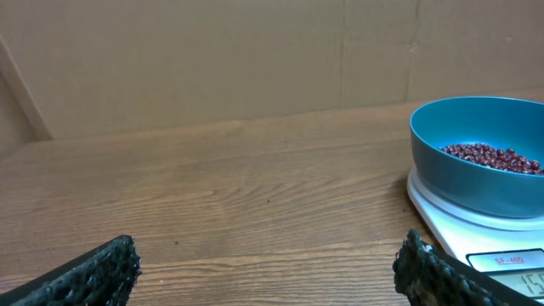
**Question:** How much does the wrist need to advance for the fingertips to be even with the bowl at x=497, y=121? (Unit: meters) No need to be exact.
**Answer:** 0.25

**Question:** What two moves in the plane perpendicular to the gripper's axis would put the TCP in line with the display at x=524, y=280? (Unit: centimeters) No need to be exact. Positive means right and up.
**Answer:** 21, -12

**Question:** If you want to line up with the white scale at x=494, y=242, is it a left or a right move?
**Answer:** right

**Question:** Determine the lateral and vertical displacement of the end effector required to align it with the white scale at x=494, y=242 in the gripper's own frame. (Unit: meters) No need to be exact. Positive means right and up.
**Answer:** 0.21, -0.11

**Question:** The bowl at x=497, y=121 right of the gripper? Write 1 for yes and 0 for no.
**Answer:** 1

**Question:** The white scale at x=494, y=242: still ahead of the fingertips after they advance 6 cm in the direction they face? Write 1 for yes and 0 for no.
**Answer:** 1

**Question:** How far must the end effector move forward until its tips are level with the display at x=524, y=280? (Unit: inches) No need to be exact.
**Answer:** 3

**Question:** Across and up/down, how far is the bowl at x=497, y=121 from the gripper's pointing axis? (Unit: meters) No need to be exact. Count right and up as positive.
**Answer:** 0.27, -0.04

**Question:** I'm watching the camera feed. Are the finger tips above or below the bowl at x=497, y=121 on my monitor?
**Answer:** below

